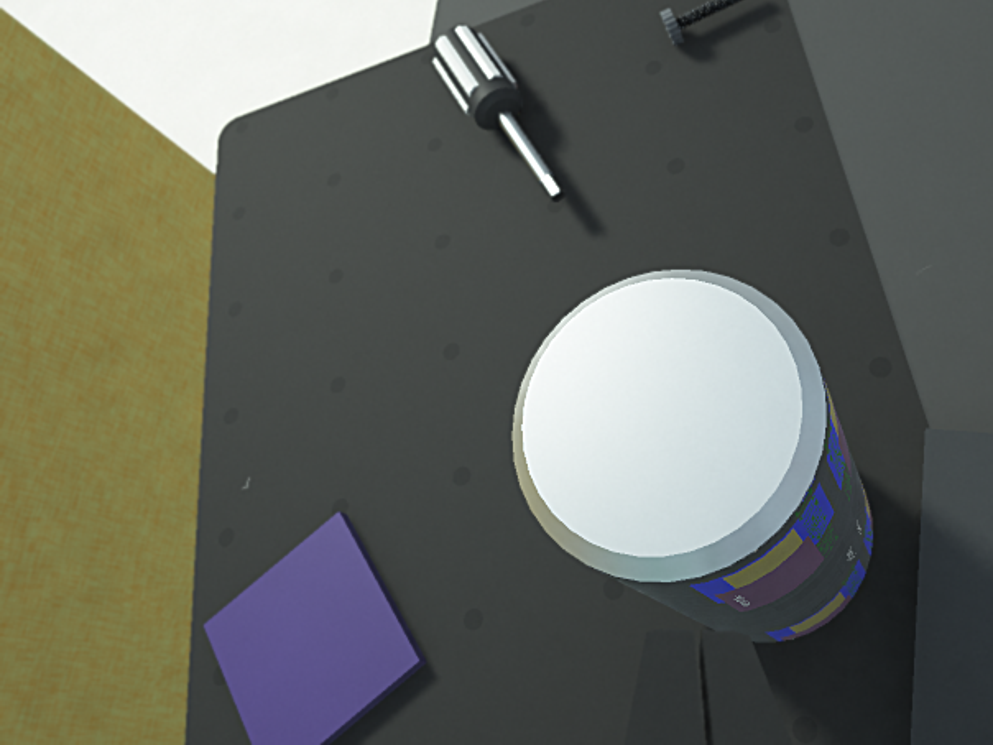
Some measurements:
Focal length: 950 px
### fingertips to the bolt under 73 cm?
Yes

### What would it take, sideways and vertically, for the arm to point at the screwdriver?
Left: 6.6 cm; up: 2.4 cm

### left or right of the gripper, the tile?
Left

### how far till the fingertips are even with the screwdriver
28.0 cm

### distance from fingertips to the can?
6.2 cm

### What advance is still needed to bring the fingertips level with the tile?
15.6 cm

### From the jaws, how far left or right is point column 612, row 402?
Left: 1.2 cm

